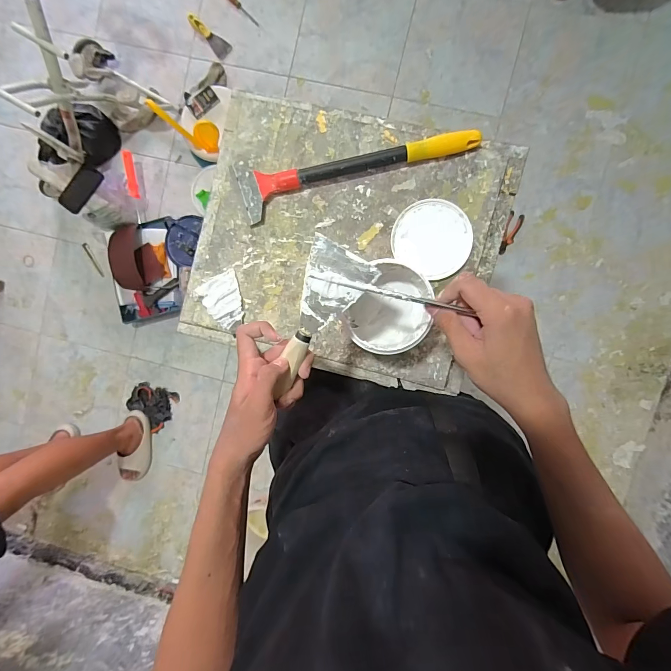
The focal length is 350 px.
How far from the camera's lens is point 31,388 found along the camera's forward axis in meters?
1.59

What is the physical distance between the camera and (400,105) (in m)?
1.34

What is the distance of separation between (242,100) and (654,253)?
4.990ft

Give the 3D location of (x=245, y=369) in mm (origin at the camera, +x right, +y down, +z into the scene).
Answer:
(-89, 34, 342)

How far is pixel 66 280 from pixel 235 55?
121.3 centimetres

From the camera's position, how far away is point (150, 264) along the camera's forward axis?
1.39 m

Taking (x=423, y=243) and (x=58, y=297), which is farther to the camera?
(x=58, y=297)

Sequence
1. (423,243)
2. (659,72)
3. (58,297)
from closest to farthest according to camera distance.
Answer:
(423,243) → (659,72) → (58,297)

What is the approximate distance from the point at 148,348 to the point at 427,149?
1409 mm

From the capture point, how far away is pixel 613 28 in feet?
4.08

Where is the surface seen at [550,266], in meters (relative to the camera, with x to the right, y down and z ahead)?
(0.811, -0.259, 1.316)

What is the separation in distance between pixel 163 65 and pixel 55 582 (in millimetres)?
2157

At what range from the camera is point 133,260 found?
1.38 meters

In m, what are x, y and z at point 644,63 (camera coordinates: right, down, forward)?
(1.087, -0.958, 1.226)

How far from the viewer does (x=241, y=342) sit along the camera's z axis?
0.35 m

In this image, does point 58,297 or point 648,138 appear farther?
point 58,297

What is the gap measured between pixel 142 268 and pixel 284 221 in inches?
43.68

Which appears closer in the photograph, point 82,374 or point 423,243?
point 423,243

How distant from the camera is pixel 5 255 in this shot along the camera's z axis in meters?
1.59

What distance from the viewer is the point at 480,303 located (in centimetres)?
29.2

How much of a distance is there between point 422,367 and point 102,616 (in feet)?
5.19

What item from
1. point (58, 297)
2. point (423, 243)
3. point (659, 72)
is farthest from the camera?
point (58, 297)

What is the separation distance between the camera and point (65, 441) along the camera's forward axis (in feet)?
3.71
